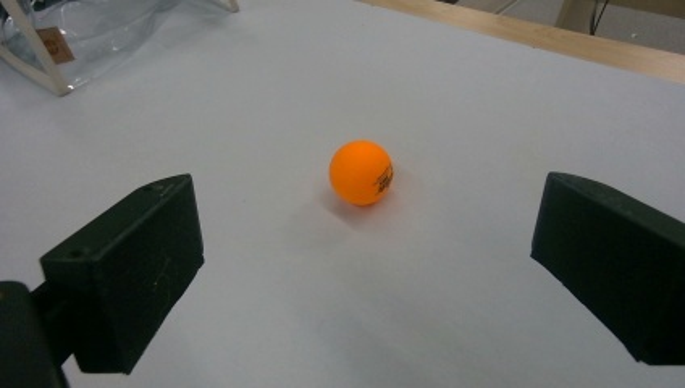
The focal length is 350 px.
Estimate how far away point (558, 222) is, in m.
0.082
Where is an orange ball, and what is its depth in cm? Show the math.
Pixel: (361, 170)
Edge pixels: (361, 139), (361, 204)
Size in the image = 204 - 139 = 65 px
Physical size ≈ 4.0 cm
Depth = focal length * physical size / size in the image = 350 * 4.0 / 65 = 21.5 cm
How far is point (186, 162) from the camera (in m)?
0.270
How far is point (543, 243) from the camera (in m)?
0.087
